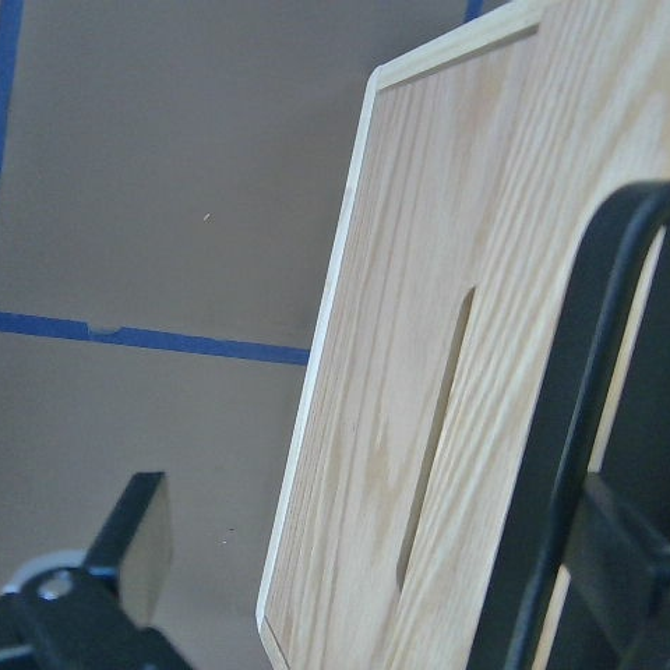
which way in the cam pic up or down so the jaws face the bar seen at (586,405) -> up
